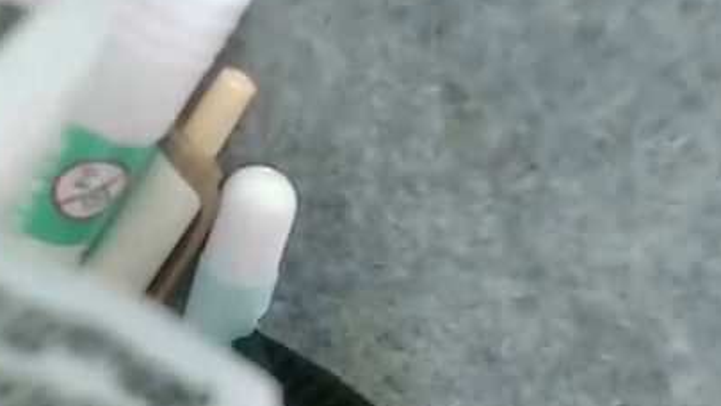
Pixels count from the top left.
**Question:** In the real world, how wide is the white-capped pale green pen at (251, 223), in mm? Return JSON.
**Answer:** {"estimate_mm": 10}

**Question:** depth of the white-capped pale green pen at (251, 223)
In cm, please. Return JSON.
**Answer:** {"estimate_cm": 10.7}

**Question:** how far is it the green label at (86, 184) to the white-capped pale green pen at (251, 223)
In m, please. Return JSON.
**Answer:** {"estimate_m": 0.023}

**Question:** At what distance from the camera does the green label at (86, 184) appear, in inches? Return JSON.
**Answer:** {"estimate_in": 3.9}

